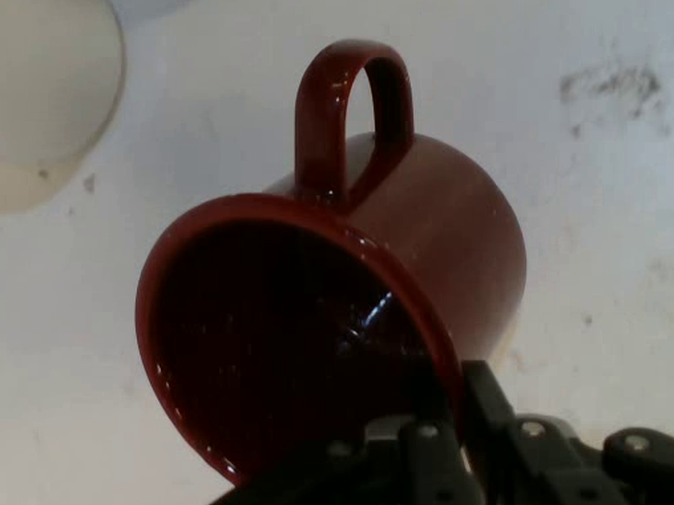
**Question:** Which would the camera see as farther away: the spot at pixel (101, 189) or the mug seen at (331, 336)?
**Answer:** The more distant is the spot at pixel (101, 189).

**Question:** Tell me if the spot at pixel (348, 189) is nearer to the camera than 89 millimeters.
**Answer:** no

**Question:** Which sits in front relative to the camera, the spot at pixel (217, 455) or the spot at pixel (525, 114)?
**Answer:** It looks like the spot at pixel (217, 455) is nearer.

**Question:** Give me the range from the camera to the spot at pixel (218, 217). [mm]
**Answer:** Roughly 178 millimeters.

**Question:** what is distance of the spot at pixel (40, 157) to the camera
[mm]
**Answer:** I'd say 372 millimeters.

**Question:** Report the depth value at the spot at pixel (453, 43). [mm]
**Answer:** Approximately 335 millimeters.

